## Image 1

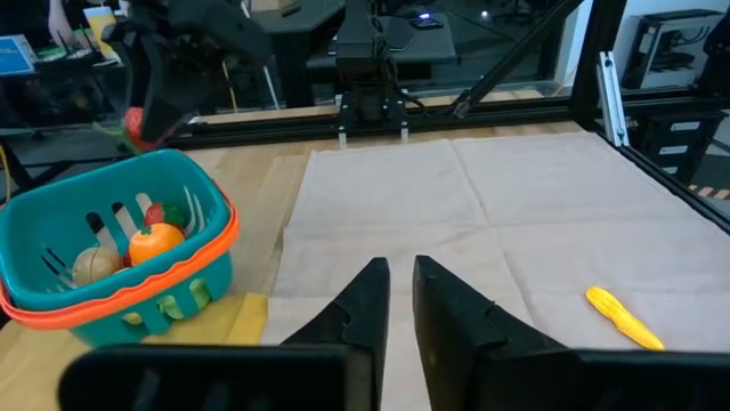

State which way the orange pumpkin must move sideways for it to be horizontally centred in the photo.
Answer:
Right.
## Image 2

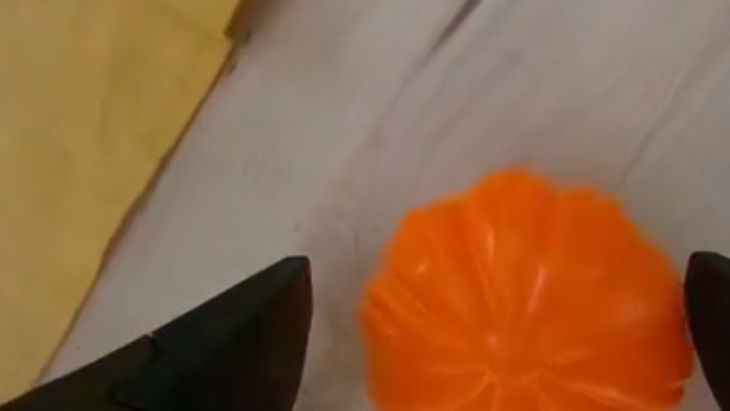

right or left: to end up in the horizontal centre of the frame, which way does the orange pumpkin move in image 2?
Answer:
Left.
